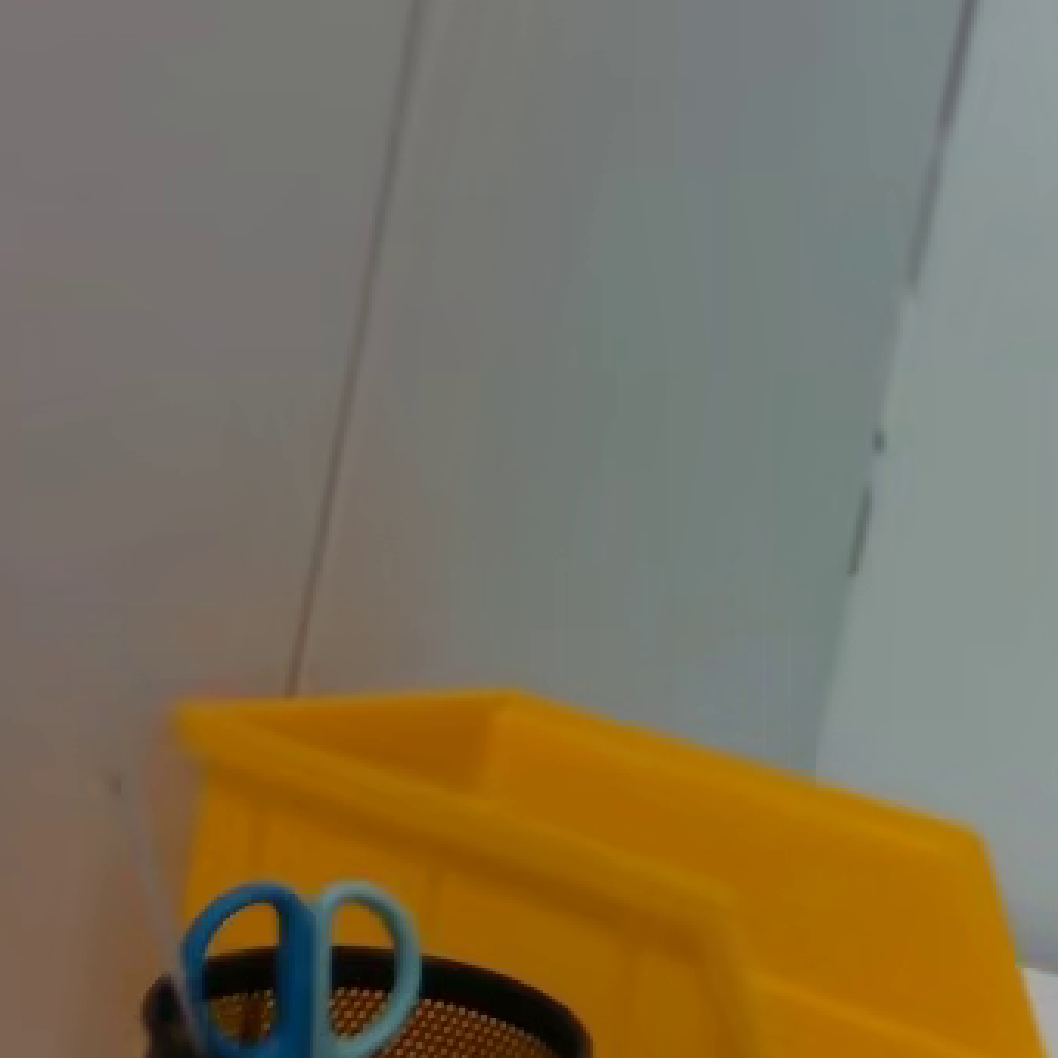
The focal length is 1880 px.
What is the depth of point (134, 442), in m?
0.507
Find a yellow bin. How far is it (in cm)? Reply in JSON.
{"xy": [777, 947], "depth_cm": 56.6}
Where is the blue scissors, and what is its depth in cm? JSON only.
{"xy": [302, 1056], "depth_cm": 36.6}
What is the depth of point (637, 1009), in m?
0.441
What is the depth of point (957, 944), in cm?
53.8
